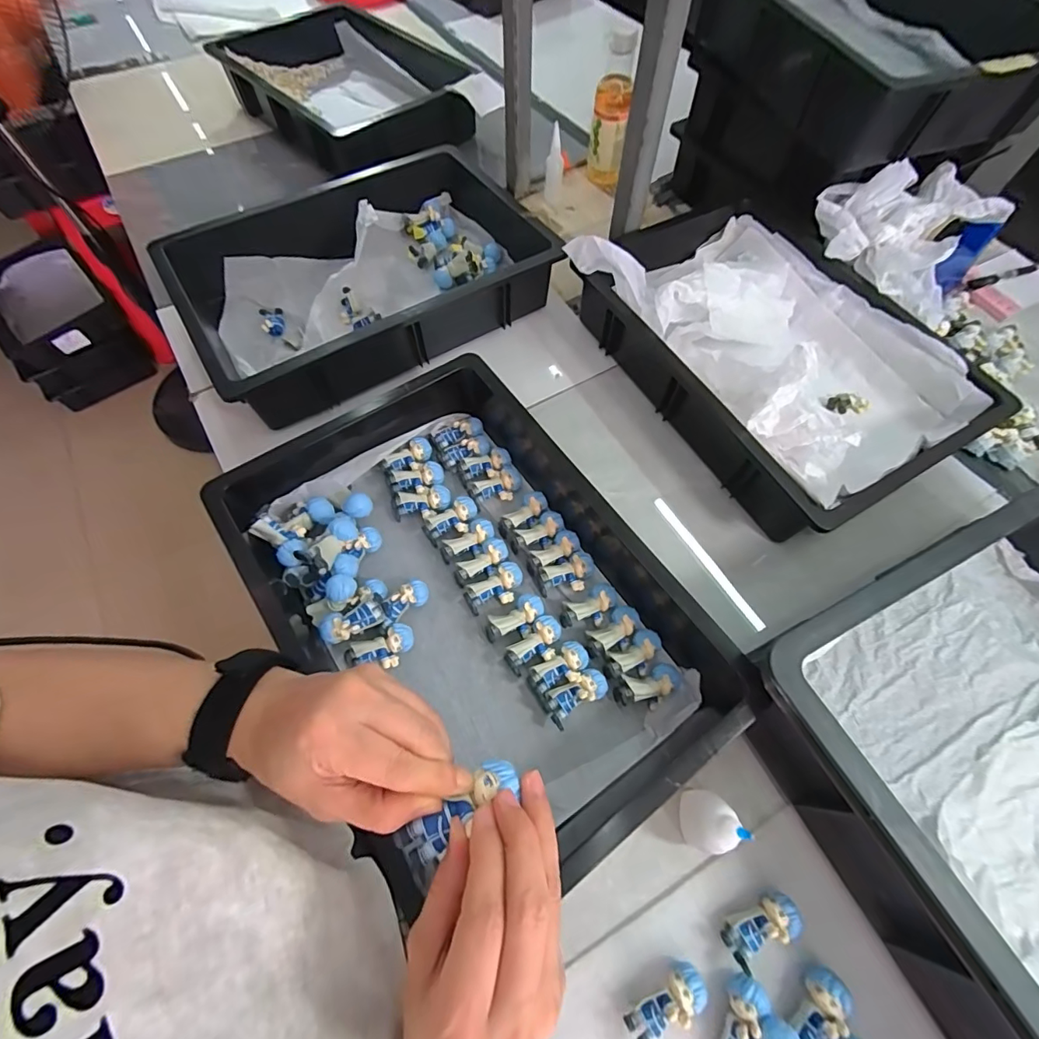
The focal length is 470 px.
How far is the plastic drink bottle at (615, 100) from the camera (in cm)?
79.2
